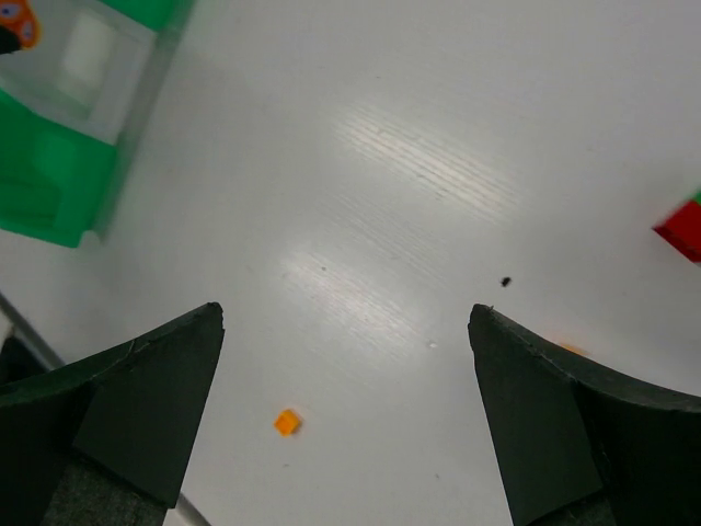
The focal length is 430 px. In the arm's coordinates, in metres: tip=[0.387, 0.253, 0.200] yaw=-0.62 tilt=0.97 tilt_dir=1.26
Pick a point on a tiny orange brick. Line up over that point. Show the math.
Tiny orange brick: at (287, 421)
Where the gripper would land: (456, 292)
Error right in the image ~ -0.145 m
Error up in the image ~ -0.113 m
Image right, in the arm's axes = (cos(yaw), sin(yaw)) = (cos(-0.62), sin(-0.62)) = (0.814, -0.581)
Image up, in the arm's axes = (-sin(yaw), cos(yaw)) = (0.581, 0.814)
Move = error right * image right + error up * image up = -0.145 * (0.814, -0.581) + (-0.113) * (0.581, 0.814) = (-0.184, -0.008) m
New position = tip + move = (0.387, 0.253) + (-0.184, -0.008) = (0.203, 0.245) m
Distance to move = sqrt((-0.184)**2 + (-0.008)**2) = 0.184 m
Lined up to begin with (within 0.02 m)? 0.184 >= 0.02, so no
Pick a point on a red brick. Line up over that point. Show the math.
Red brick: at (685, 228)
Where the gripper would land: (456, 292)
Error right in the image ~ 0.133 m
Error up in the image ~ 0.039 m
Image right, in the arm's axes = (cos(yaw), sin(yaw)) = (cos(-0.62), sin(-0.62)) = (0.814, -0.581)
Image up, in the arm's axes = (-sin(yaw), cos(yaw)) = (0.581, 0.814)
Move = error right * image right + error up * image up = 0.133 * (0.814, -0.581) + 0.039 * (0.581, 0.814) = (0.131, -0.046) m
New position = tip + move = (0.387, 0.253) + (0.131, -0.046) = (0.518, 0.207) m
Distance to move = sqrt(0.131**2 + (-0.046)**2) = 0.139 m
Lined up to begin with (within 0.02 m)? 0.139 >= 0.02, so no
